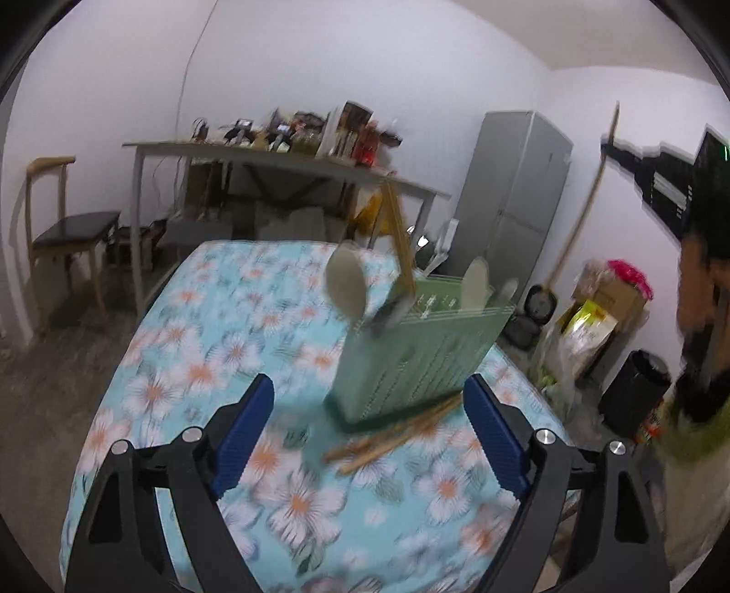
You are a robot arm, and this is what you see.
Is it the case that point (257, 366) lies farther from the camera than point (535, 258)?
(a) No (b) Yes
a
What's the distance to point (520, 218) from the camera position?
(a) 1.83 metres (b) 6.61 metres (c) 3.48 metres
a
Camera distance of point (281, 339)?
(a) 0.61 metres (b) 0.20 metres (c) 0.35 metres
c
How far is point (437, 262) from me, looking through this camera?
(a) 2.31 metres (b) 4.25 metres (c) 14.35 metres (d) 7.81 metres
a
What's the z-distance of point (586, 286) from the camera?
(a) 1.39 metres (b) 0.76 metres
a
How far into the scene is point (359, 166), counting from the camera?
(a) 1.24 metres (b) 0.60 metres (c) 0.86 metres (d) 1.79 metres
a
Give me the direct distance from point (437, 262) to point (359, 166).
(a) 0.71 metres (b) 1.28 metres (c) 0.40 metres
b
